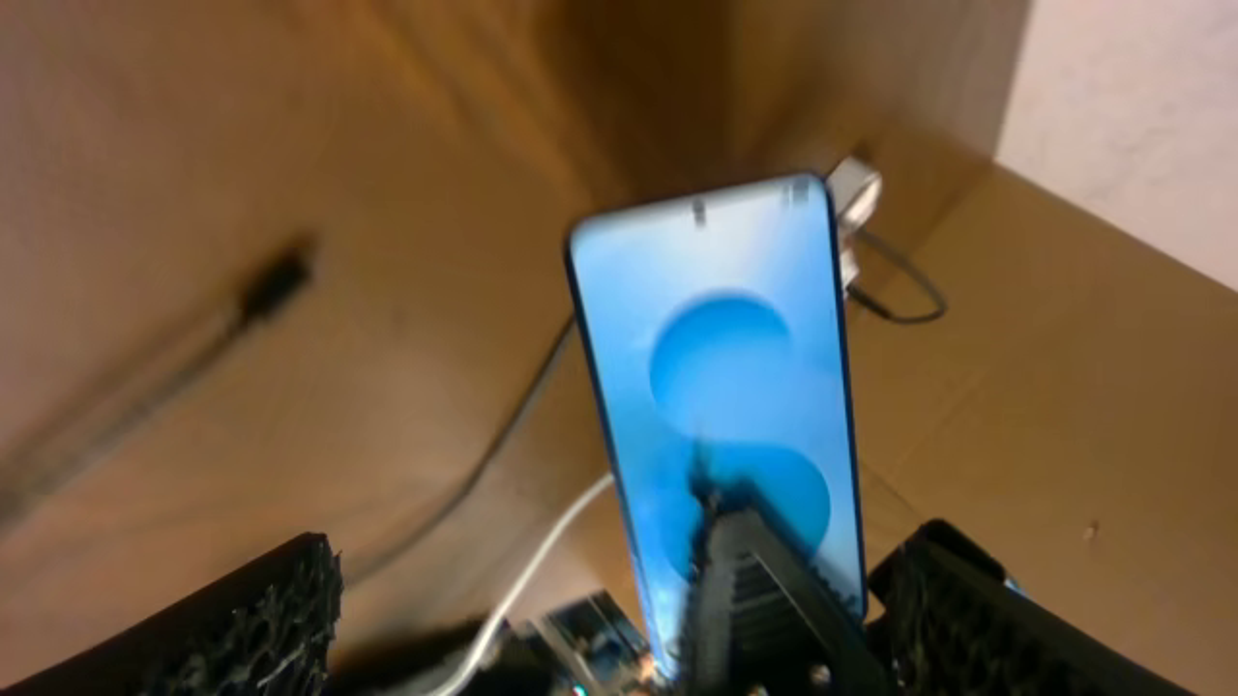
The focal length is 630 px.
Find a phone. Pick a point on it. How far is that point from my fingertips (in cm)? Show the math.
Where the fingertips would meet: at (617, 570), depth ~ 9.5 cm
Phone: at (703, 271), depth ~ 16.8 cm
Forward = object depth - fingertip depth = 16.8 - 9.5 = 7.3 cm
Right of the fingertips ~ 2.2 cm
Down from the fingertips ~ -5.4 cm
Straight-line distance = sqrt(forward**2 + right**2 + down**2) = sqrt(7.3**2 + 2.2**2 + (-5.4)**2) = 9.3 cm
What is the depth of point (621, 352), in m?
0.172
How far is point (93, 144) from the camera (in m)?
0.145
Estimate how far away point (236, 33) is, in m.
0.151
